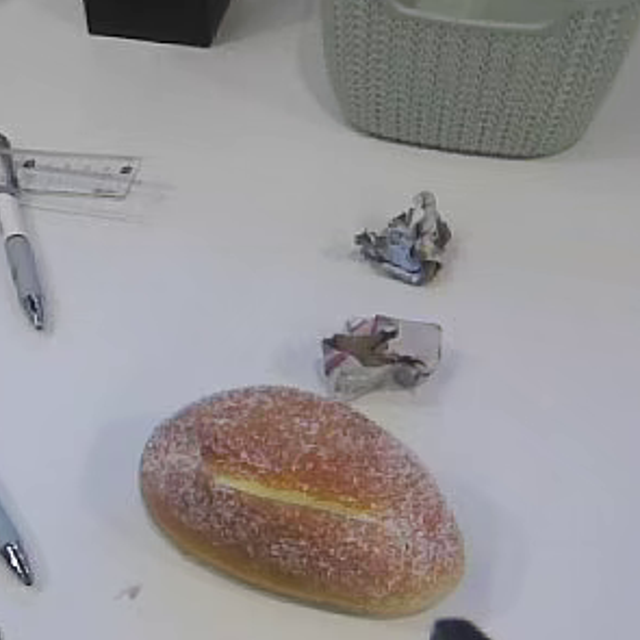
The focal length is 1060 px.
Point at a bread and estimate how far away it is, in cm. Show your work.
Pixel: (272, 482)
Edges: (145, 446), (460, 545)
Apparent span = √((460 − 145)² + (545 − 446)²) = 330 px
True span ≈ 11.1 cm
Distance = focal length × true span ÷ apparent span = 1060 × 11.1 ÷ 330 = 35.7 cm
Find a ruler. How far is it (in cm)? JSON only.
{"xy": [46, 172], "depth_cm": 52.5}
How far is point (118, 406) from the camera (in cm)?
42.9
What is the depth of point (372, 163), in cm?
52.2
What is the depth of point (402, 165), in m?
0.520
